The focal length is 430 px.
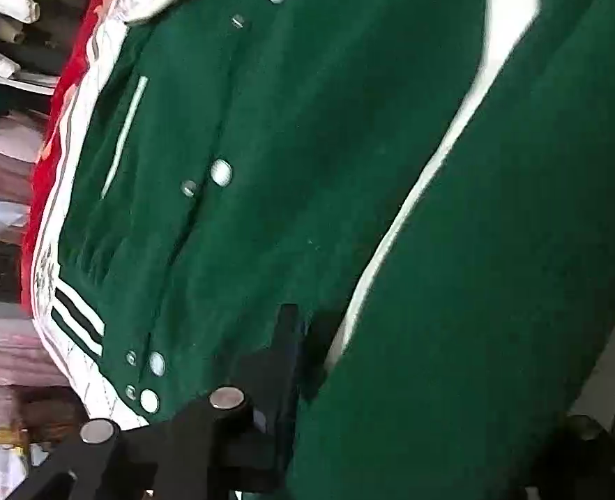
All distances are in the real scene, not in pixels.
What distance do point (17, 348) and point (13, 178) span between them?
774 mm

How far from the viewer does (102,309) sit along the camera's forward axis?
0.977ft

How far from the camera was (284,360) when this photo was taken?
9.6 cm

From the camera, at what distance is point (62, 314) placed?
1.236 ft

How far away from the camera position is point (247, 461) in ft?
0.229

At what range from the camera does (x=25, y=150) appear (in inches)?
59.70

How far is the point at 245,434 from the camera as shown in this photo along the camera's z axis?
0.252ft

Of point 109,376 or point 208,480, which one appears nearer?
point 208,480

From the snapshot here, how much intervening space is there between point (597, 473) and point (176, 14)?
0.382m

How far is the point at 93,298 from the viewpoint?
31.3cm

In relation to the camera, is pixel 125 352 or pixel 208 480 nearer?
pixel 208 480

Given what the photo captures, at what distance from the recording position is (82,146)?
0.388 m

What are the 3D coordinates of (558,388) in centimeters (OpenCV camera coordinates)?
(4.3, 2.6, 6.3)

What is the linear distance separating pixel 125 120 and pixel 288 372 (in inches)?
12.80

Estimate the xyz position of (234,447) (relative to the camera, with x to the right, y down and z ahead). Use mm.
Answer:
(-14, 37, 73)

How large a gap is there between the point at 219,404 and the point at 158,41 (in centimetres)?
34.0

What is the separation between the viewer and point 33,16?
3.738ft

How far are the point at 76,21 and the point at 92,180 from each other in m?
1.673

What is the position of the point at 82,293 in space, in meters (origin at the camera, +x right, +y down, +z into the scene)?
(-0.194, 0.041, 0.332)

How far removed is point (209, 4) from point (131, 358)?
0.247 m
